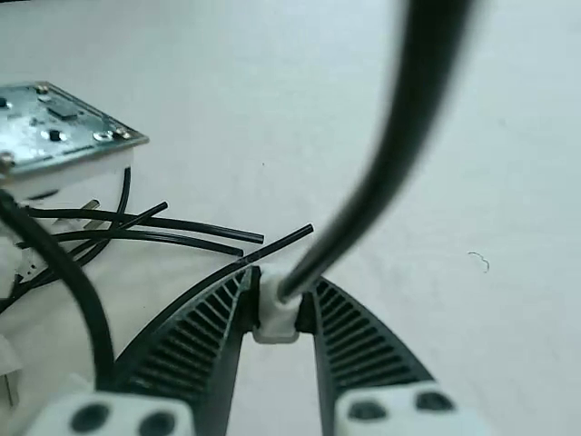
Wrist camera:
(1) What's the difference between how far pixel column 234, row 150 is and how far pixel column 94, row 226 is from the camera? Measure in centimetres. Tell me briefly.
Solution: In this image, pixel column 234, row 150 is behind pixel column 94, row 226 by roughly 4.4 cm.
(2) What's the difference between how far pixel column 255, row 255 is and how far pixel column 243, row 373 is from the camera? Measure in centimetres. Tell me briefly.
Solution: In this image, pixel column 255, row 255 is behind pixel column 243, row 373 by roughly 3.4 cm.
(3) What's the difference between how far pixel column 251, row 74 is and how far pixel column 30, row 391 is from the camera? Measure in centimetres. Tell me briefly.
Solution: In this image, pixel column 251, row 74 is behind pixel column 30, row 391 by roughly 13.0 cm.
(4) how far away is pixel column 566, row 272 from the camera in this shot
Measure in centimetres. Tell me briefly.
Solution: Relative to the camera, pixel column 566, row 272 sits at a depth of 23.7 cm.
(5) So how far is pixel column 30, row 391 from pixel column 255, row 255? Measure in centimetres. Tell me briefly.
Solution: Going straight from pixel column 30, row 391 to pixel column 255, row 255 covers 12.7 cm.
